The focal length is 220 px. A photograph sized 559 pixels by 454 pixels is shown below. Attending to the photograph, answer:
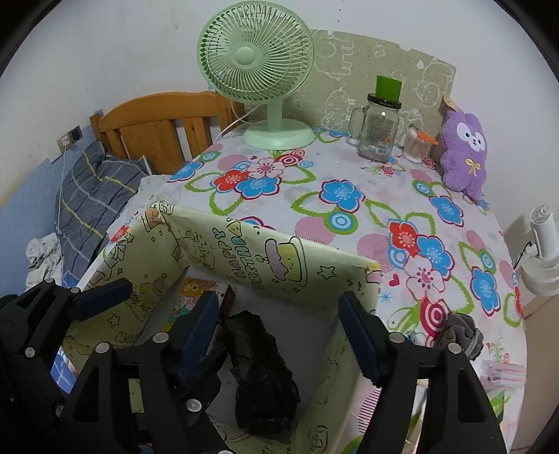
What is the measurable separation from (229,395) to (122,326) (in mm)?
114

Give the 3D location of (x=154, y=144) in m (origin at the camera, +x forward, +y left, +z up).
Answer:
(0.731, 0.518, 0.401)

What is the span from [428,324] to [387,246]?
0.118m

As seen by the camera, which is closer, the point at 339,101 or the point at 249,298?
the point at 249,298

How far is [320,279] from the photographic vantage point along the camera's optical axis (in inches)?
6.11

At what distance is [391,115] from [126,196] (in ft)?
2.870

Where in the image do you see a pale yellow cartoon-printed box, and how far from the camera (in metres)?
(279,258), 0.157 metres

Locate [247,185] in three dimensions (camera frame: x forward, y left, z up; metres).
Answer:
(0.352, 0.052, 0.091)

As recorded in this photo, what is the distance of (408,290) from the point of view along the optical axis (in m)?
0.218

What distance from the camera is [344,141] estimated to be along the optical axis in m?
0.473

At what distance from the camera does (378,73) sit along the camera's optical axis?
0.361m

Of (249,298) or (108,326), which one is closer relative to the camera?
(108,326)

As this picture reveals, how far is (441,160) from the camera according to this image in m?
0.365

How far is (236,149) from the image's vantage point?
0.447 m

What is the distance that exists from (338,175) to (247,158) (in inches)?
7.34

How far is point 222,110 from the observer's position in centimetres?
53.9

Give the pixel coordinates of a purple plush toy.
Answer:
(462, 151)

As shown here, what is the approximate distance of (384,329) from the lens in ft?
0.253
